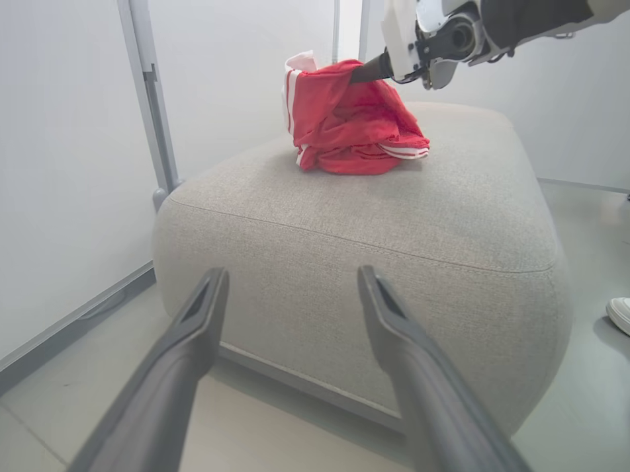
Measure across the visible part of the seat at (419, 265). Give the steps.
Real size: about 49.1 cm
Edges: (152, 247), (566, 275)
Size in the image = sqrt((566 - 152)^2 + (275 - 247)^2) = 415 px
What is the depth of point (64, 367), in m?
0.55
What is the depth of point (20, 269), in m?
0.50
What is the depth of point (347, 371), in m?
0.37
